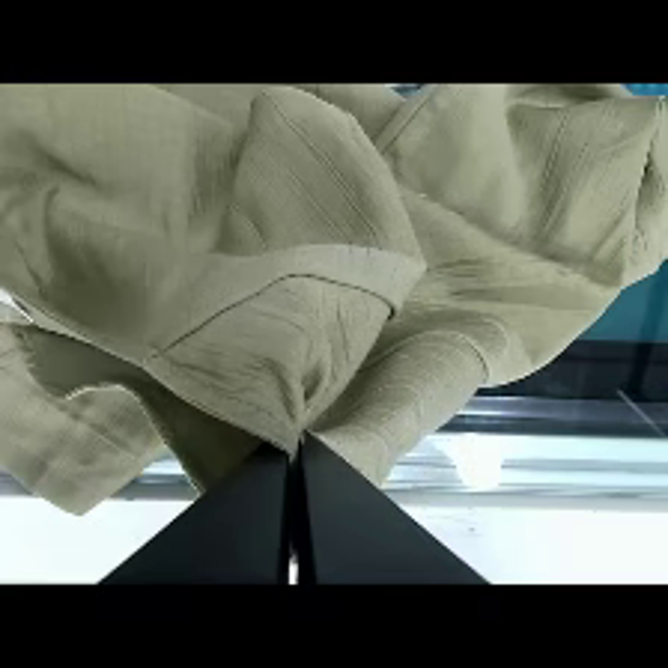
### Depth of the point at 19,565 from the viewer? Reply in plain English.
Estimated at 0.425 m.

### I want to know how far the point at 436,517 is from the camera. Reply in plain English.
Looks like 0.413 m.

### Can you measure the point at 612,362 to the point at 466,466? Reply in plain English.
The distance is about 0.099 m.

### The point at 90,469 is how far from the camera? Reply in plain English.
I'd estimate 0.385 m.

### How long would a straight line from the point at 61,481 to the point at 436,517 be? Reply in plain English.
My estimate is 0.222 m.

### What depth does the camera see the point at 612,362 at? Reply in plain English.
Roughly 0.378 m.

